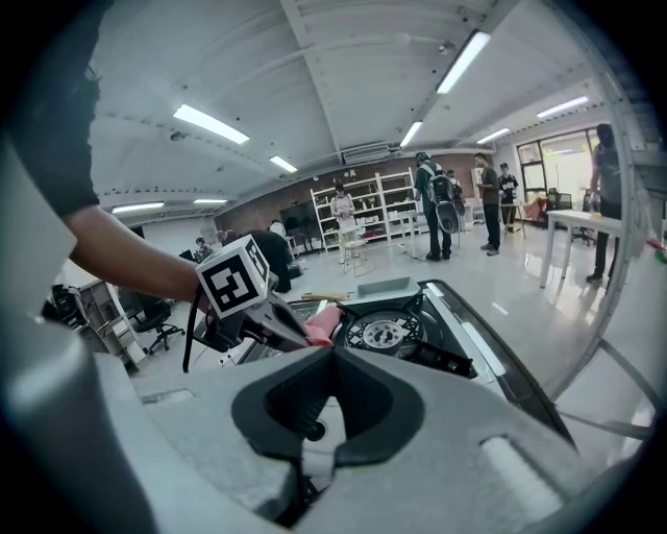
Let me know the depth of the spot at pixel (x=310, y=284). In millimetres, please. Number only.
2723

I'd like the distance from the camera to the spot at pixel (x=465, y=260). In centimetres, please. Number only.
198.4

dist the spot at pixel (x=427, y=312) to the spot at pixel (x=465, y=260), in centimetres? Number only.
249.3

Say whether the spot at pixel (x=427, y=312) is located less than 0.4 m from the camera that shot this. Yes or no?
yes

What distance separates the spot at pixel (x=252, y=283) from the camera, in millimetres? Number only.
159

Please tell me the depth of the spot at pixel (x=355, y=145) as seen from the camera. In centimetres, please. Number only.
346.8

